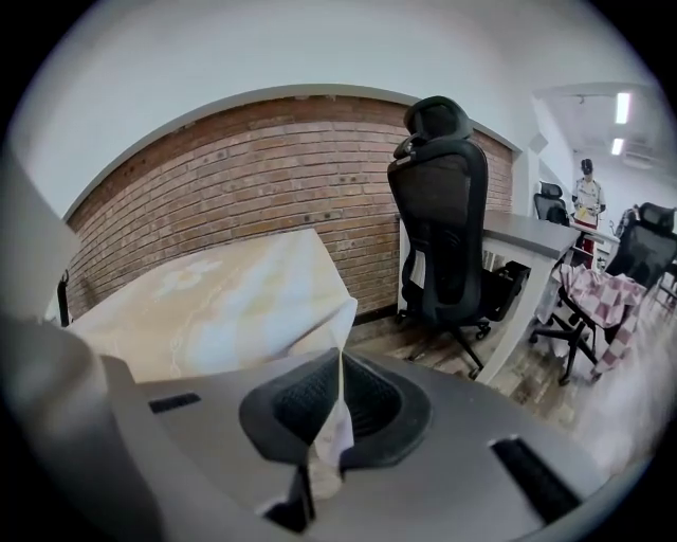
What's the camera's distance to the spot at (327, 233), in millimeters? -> 886 millimeters.
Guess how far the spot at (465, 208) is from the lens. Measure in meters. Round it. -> 0.37 meters.
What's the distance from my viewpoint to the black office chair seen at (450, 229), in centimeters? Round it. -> 46 centimeters.
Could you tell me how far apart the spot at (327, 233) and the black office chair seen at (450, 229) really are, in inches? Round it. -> 24 inches.
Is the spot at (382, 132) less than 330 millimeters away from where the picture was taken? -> No.
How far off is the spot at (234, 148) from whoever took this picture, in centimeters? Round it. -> 60 centimeters.
